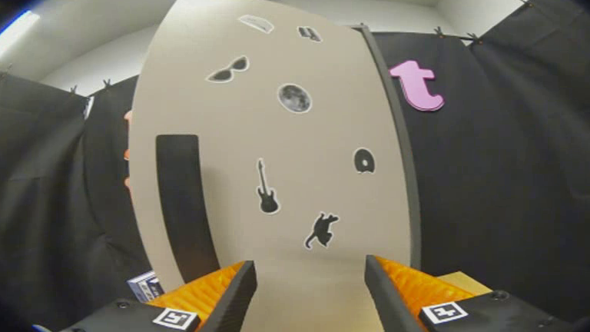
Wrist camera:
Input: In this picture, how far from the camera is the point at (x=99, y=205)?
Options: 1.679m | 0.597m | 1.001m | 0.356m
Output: 1.001m
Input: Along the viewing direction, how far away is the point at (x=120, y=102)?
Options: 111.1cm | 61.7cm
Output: 111.1cm
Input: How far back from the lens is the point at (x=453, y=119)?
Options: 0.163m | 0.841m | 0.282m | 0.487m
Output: 0.841m
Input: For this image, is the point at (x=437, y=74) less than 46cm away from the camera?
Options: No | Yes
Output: No
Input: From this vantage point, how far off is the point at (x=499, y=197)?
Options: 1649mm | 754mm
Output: 754mm
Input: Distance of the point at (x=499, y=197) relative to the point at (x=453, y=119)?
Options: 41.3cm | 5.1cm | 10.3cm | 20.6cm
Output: 41.3cm
